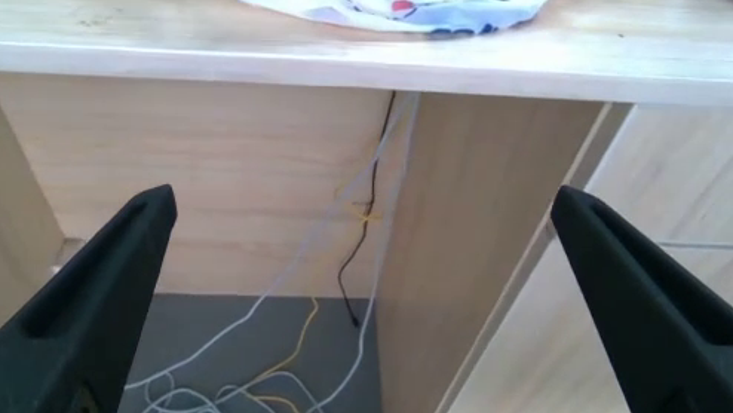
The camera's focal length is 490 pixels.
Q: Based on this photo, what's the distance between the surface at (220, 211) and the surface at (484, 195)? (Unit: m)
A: Somewhere around 0.637 m.
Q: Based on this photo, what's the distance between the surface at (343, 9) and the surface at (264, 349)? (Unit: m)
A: Somewhere around 0.968 m.
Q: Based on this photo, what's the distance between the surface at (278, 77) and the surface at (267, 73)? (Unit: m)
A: Somewhere around 0.007 m.
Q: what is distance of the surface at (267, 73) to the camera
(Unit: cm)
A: It's about 28.2 cm away.
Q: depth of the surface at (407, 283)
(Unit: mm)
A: Around 876 mm.
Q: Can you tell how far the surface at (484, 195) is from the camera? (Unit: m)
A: Maybe 0.538 m.
